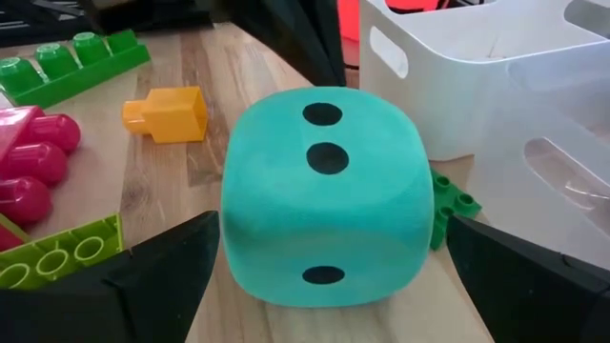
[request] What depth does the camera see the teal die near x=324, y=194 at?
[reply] Its depth is about 10.5 centimetres.
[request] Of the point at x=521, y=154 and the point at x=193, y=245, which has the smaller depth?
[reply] The point at x=193, y=245.
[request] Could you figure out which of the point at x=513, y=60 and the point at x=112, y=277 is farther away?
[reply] Farther: the point at x=513, y=60
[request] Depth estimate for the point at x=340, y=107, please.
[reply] It's about 13.3 centimetres away.
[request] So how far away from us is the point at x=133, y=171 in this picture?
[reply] Roughly 22.1 centimetres from the viewpoint.
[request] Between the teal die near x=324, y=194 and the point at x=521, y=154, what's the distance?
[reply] It's about 11.4 centimetres.
